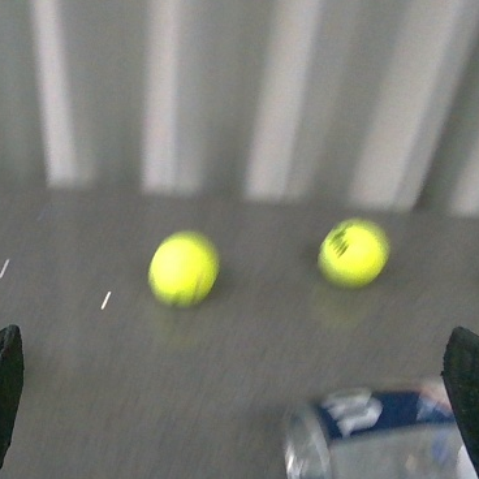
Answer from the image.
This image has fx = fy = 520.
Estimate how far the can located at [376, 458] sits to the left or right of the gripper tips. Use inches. right: 4.2
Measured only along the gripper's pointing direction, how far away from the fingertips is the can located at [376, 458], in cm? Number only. 12.2
